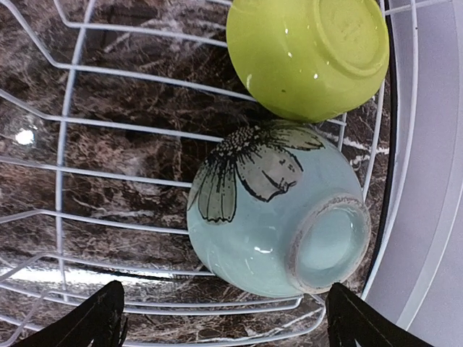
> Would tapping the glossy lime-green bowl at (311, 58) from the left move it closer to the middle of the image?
No
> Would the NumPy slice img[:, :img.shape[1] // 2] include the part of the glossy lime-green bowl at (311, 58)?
No
